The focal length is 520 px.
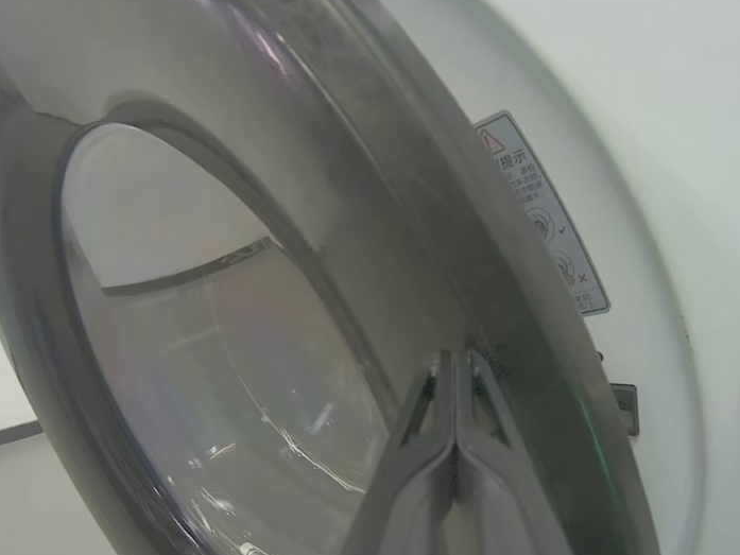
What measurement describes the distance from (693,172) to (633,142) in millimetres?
21

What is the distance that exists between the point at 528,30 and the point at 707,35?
0.052m

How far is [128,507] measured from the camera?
32.9cm

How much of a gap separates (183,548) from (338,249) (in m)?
0.295

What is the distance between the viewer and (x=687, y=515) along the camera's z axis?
0.171m

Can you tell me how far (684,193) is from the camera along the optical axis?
143mm

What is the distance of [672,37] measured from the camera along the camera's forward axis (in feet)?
0.428

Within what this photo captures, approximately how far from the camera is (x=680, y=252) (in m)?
0.151

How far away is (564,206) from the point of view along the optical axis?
0.176 metres

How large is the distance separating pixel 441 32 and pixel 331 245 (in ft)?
0.362

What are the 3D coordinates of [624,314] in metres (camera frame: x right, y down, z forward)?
(0.088, 0.012, 0.172)

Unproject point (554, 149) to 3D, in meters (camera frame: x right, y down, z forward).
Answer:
(0.061, -0.043, 0.173)

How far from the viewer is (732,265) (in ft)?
0.451

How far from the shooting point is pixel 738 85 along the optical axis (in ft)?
0.407

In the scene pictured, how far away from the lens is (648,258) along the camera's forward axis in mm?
163

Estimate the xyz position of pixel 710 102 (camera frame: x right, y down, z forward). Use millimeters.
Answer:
(88, -46, 129)
